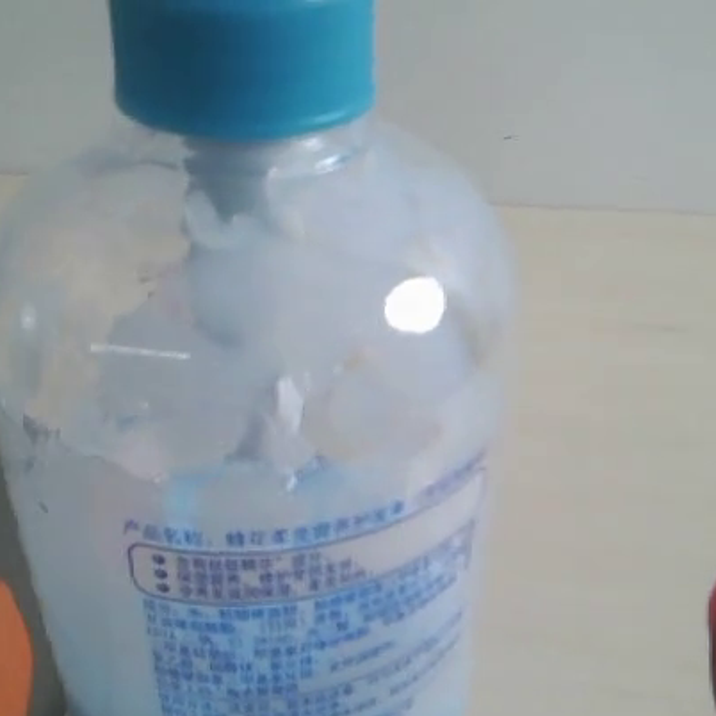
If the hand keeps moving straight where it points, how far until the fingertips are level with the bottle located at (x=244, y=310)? The bottle located at (x=244, y=310): 1.0 centimetres.
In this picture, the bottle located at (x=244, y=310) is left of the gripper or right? Left!
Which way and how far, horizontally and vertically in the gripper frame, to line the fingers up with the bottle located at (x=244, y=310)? It's 1.6 centimetres to the left and 4.3 centimetres up.
